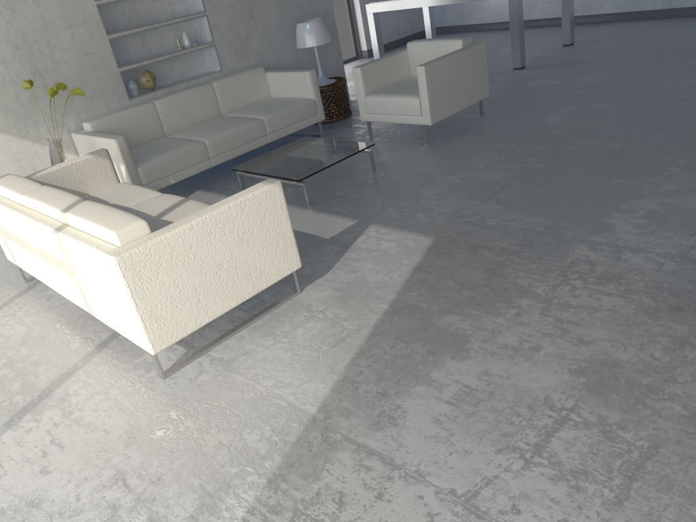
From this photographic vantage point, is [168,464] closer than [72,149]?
Yes

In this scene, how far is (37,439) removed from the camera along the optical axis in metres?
2.30

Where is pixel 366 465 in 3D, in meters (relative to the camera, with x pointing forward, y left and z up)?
(1.87, -0.06, -0.64)

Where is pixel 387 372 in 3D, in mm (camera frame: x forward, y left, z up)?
(2258, -146, -419)

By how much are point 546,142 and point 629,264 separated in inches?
70.9

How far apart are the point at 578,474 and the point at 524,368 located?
49 cm

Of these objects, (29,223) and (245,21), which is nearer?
(29,223)

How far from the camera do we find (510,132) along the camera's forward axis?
179 inches

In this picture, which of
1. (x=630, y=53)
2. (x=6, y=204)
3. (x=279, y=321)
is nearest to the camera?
(x=279, y=321)

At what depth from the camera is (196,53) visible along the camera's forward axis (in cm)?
549

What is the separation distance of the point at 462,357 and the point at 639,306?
73 centimetres

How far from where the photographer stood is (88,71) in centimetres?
467

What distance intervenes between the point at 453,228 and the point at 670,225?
1036mm

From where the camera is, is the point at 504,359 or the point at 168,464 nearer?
the point at 168,464

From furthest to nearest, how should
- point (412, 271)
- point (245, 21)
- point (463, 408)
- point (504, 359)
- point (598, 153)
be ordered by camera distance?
1. point (245, 21)
2. point (598, 153)
3. point (412, 271)
4. point (504, 359)
5. point (463, 408)

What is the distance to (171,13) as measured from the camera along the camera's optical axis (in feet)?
17.2

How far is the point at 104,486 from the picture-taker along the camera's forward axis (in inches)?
78.9

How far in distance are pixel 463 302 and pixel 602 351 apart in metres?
0.62

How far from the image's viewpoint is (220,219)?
246 centimetres

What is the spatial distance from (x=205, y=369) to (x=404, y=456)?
39.5 inches

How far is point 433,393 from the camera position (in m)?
2.11

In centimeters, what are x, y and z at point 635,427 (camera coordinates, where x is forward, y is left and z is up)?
(180, -86, -50)

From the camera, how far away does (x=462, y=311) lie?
2.53m
